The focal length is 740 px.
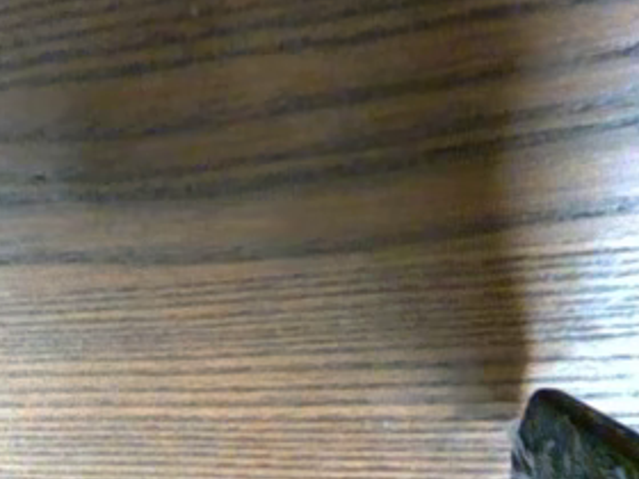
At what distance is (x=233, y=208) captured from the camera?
0.339 ft

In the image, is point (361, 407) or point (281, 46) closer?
point (281, 46)

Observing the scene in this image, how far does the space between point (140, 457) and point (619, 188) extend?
0.274 feet

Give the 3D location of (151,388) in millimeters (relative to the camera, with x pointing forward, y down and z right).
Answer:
(119, 24, -27)

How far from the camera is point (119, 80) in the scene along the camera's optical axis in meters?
0.096

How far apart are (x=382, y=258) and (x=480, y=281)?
13 millimetres

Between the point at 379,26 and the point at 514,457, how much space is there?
59 mm

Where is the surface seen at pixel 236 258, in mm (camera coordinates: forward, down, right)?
(107, 3, -12)

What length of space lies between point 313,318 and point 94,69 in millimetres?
47

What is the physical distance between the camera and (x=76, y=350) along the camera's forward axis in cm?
11.8

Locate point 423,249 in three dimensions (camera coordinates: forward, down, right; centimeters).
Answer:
(10.3, 0.1, 1.3)

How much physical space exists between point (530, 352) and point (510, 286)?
0.034 feet

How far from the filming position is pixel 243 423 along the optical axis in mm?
120

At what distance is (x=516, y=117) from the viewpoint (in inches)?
3.72

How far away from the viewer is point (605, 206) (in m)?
0.099

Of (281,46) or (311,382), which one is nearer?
(281,46)

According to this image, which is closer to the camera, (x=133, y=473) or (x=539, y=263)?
(x=539, y=263)

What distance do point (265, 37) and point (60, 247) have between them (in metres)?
0.046

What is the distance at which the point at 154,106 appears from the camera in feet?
0.319

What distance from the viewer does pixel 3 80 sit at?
9.8 centimetres

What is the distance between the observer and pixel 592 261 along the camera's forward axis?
10.2 centimetres
